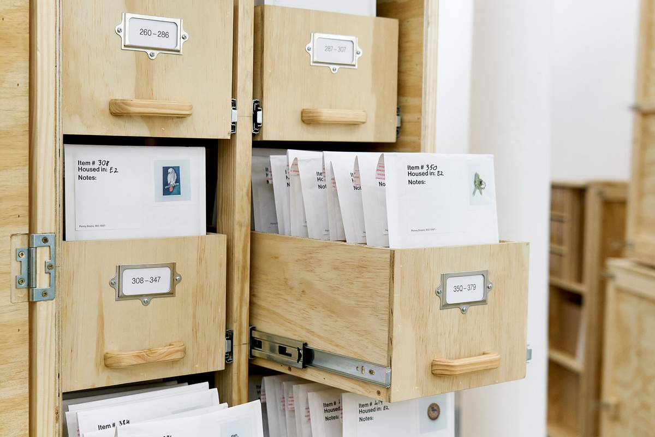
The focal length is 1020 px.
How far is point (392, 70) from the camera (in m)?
1.56
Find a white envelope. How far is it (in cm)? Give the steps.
Pixel: (134, 191)
Edge pixels: (65, 191), (204, 191)
Size in the image = 204 - 65 = 139 px
True size: about 18.7 cm
Depth = focal length * true size / size in the image = 1020 * 18.7 / 139 = 137.2 cm
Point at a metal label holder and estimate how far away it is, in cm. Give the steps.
Pixel: (150, 48)
Edge pixels: (115, 30), (188, 39)
Size in the image = sqrt((188 - 115)^2 + (39 - 30)^2) = 74 px
True size: about 9.6 cm
Depth = focal length * true size / size in the image = 1020 * 9.6 / 74 = 132.3 cm
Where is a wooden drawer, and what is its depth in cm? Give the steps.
Pixel: (389, 311)
Edge pixels: (250, 291), (525, 331)
Size in the image = sqrt((525 - 250)^2 + (331 - 291)^2) = 278 px
True size: about 35.7 cm
Depth = focal length * true size / size in the image = 1020 * 35.7 / 278 = 131.0 cm
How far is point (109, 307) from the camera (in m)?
1.33
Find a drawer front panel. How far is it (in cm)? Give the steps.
Pixel: (135, 321)
Edge pixels: (62, 337), (225, 285)
Size in the image = sqrt((225 - 62)^2 + (337 - 285)^2) = 171 px
True size: about 22.6 cm
Depth = focal length * true size / size in the image = 1020 * 22.6 / 171 = 134.8 cm
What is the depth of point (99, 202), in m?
1.35
